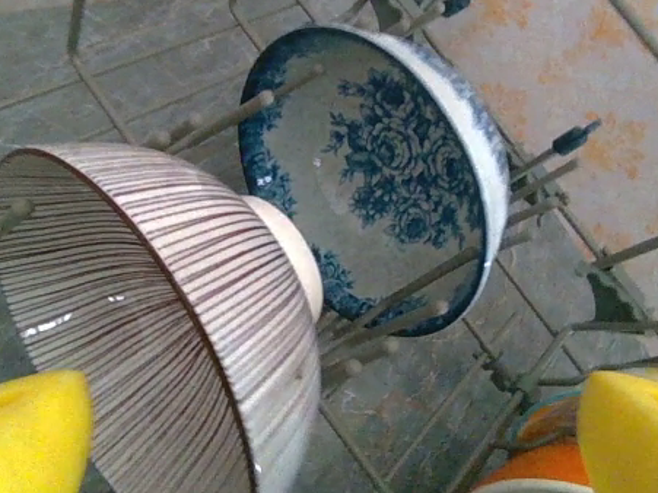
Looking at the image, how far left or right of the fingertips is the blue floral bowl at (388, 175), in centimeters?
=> 2cm to the right
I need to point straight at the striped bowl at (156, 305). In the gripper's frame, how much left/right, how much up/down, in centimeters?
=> 6cm to the left, then 5cm down
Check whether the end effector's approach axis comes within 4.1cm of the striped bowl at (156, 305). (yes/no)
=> no
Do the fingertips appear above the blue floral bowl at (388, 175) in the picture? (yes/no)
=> no
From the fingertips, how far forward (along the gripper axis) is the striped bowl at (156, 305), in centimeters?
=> 8cm
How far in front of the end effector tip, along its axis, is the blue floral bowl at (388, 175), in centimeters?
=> 15cm
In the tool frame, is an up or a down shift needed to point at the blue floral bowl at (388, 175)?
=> down
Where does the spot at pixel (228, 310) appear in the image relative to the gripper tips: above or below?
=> above
